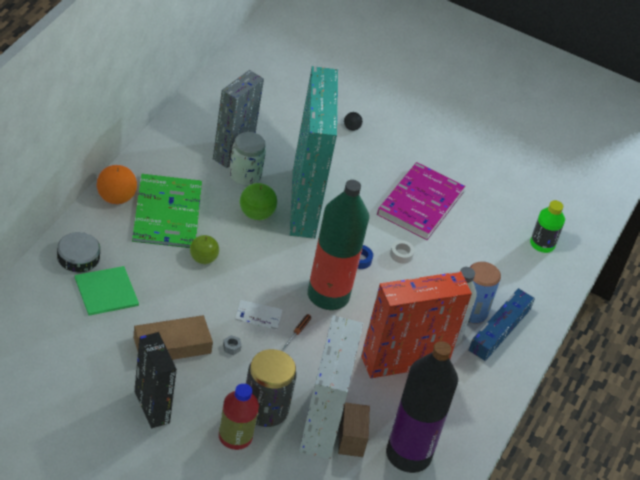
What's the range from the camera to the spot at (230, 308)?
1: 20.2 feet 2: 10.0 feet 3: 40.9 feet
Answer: 2
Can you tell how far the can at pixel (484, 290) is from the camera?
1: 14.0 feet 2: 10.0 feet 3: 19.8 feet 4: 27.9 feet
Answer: 2
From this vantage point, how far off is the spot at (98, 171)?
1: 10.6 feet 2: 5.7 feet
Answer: 1
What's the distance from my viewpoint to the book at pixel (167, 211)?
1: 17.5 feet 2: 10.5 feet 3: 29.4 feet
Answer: 2
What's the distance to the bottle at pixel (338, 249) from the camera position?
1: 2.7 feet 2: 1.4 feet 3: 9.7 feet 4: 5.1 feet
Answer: 3
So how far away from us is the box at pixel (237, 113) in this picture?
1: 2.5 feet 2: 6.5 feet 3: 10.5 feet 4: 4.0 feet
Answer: 3
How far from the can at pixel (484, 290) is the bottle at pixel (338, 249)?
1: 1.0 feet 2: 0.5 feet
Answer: 1
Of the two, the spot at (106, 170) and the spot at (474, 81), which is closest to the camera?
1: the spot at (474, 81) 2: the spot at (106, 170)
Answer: 2
